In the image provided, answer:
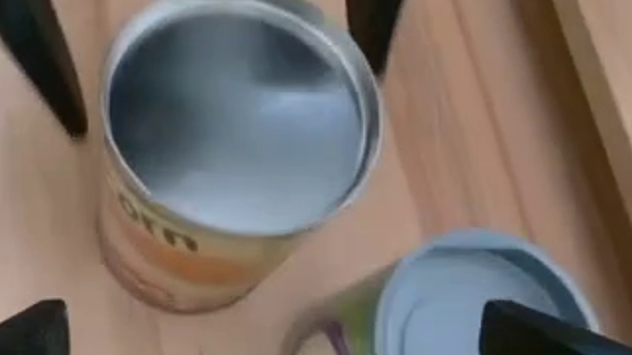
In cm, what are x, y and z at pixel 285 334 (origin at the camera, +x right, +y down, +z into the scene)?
(-1.2, 6.0, 24.1)

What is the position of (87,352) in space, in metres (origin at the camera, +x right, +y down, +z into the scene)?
(-0.081, 0.062, 0.213)

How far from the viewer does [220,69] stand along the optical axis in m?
0.14

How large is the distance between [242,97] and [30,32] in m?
0.07

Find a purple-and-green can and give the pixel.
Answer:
[434,346]

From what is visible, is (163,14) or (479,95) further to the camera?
(479,95)

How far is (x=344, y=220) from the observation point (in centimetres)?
26.4

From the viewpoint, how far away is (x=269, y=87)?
0.14 meters

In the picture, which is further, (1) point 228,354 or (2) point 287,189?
(1) point 228,354

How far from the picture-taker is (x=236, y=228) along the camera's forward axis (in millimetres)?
130

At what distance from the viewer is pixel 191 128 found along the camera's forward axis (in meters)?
0.14

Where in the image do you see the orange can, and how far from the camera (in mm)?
(232, 132), 138 mm

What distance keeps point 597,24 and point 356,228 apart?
0.422 ft

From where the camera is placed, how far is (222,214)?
130 millimetres

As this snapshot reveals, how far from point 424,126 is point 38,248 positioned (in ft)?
0.56

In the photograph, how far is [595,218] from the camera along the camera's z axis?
0.995 ft

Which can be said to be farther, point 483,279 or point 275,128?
point 483,279

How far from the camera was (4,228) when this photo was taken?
21.6cm

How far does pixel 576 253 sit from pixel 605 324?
0.103ft
